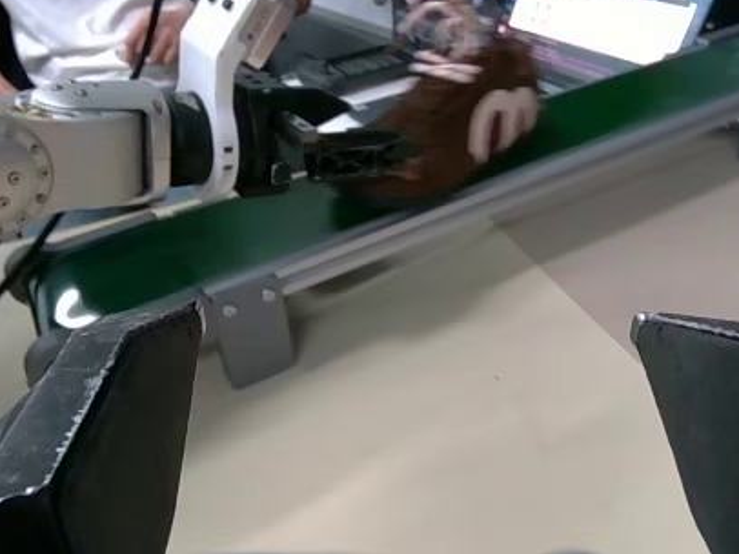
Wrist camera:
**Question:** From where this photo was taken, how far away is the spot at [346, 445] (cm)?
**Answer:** 37.0 cm

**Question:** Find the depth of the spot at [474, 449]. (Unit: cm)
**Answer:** 36.0 cm

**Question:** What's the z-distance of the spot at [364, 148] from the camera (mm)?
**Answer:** 384 mm

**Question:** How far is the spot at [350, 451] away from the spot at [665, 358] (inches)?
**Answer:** 11.3 in

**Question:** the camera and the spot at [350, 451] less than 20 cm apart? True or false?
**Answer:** false

